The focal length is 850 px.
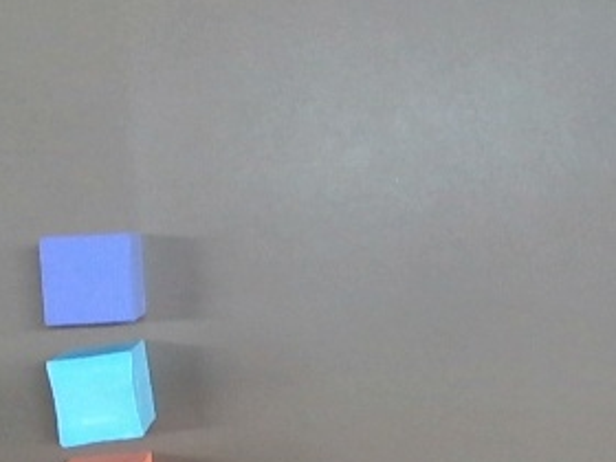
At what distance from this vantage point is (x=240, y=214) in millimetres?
643

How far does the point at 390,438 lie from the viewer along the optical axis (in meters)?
0.649

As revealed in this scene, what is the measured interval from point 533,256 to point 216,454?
287 mm

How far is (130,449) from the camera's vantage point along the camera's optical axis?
64.4 centimetres

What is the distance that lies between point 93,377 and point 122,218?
122 mm

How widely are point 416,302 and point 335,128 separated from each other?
144 millimetres

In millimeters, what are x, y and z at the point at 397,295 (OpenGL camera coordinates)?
(68, -50, -647)

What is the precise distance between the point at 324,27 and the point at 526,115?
0.165 metres

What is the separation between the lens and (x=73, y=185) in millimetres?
639

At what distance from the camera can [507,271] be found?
64.9 centimetres

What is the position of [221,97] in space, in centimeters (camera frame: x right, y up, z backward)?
(-6.3, 9.6, -64.1)

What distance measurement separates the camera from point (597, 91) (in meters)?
0.649

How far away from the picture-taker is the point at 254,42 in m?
0.641

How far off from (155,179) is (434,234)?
213mm

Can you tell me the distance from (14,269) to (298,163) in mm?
225

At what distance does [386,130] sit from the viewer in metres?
0.645

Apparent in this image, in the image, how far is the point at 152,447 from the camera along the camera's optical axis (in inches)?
25.35

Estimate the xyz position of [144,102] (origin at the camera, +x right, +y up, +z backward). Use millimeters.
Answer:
(-119, 93, -640)
